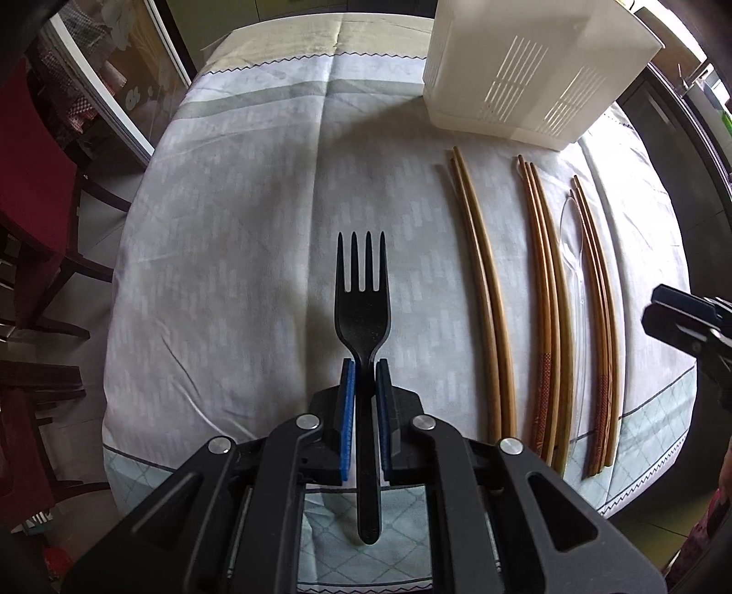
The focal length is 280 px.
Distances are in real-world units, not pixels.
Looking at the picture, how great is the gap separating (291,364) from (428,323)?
77 millimetres

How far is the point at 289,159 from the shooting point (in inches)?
6.58

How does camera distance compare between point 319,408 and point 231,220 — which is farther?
point 231,220

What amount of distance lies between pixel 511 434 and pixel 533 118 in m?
0.217

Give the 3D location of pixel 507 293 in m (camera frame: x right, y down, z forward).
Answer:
(0.087, -0.004, 0.155)

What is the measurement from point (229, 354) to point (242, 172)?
4.71 inches

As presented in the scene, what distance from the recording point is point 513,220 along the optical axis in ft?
0.540

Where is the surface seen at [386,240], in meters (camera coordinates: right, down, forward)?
(0.013, -0.034, 0.158)

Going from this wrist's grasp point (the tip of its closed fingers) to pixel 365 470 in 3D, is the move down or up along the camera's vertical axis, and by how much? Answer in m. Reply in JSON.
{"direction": "down", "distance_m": 0.028}

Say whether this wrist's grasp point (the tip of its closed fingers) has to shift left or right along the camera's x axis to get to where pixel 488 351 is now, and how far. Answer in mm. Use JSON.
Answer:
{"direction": "right", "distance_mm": 70}

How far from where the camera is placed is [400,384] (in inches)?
5.67

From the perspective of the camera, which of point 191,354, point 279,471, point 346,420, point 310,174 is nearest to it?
point 279,471

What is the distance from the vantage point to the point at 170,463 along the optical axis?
126 mm

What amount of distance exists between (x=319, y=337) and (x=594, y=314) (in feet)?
0.632

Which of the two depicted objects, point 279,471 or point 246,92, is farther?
point 246,92

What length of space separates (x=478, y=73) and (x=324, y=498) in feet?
0.867

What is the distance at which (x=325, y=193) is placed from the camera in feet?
0.534

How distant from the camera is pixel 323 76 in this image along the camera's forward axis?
0.187m

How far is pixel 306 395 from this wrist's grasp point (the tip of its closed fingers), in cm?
3.6

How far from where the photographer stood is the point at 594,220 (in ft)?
0.556

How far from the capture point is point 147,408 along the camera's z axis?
0.133 meters

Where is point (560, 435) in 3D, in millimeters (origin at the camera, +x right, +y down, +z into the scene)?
(129, 89, 136)

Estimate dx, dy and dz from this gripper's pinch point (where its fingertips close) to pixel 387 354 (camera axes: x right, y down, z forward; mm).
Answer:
(13, -6, 16)

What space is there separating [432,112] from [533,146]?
94 millimetres

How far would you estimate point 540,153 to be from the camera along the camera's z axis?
178 mm

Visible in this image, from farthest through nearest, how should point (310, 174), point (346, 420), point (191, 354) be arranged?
point (310, 174) > point (191, 354) > point (346, 420)
